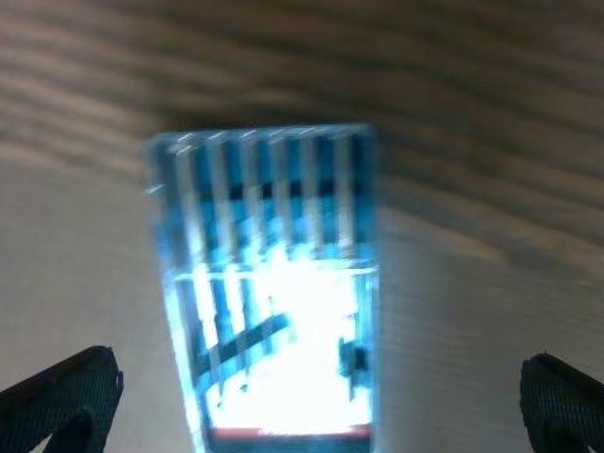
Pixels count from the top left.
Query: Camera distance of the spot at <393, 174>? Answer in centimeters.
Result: 13.9 centimeters
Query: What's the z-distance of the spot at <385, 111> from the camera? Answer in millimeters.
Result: 133 millimeters
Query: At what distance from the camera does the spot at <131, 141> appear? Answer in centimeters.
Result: 14.3 centimeters
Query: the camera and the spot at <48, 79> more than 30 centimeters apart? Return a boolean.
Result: False
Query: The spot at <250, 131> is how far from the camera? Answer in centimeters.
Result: 13.5 centimeters
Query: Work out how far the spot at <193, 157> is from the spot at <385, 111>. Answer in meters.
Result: 0.065 meters
